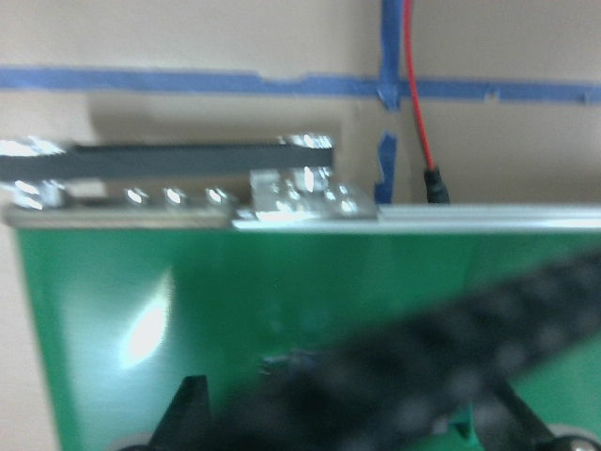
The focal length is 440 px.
**Question:** Tell me the distance from the camera to pixel 406,220.
**Answer:** Approximately 16.3 centimeters

**Question:** Between pixel 71,140 and pixel 125,168, which is nearer the lens?
**Answer:** Pixel 125,168

**Question:** What's the camera depth reading for pixel 212,433?
**Answer:** Approximately 10.0 centimeters

**Question:** Can you estimate how far pixel 125,168 is from pixel 406,220?
**Answer:** Approximately 10.4 centimeters

**Question:** Roughly how far is pixel 81,346 from pixel 212,433 in the actual scene?
**Answer:** Approximately 9.1 centimeters

